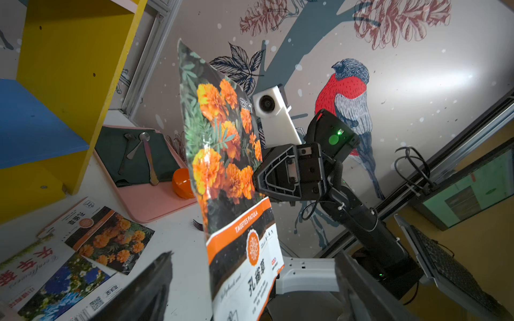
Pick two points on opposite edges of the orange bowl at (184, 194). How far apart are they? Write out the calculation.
Physical span: about 9.8 cm
Edge pixels: (178, 169), (185, 198)
Apparent span = sqrt((185 - 178)^2 + (198 - 169)^2) = 30 px
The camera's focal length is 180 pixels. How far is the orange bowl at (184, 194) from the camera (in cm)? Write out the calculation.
Distance = focal length * physical span / apparent span = 180 * 9.8 / 30 = 58.8 cm
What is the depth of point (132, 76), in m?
0.756
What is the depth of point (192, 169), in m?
0.103
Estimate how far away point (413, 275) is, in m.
0.342
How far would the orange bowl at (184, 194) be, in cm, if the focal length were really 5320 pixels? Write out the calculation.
Distance = focal length * physical span / apparent span = 5320 * 9.8 / 30 = 1737.9 cm
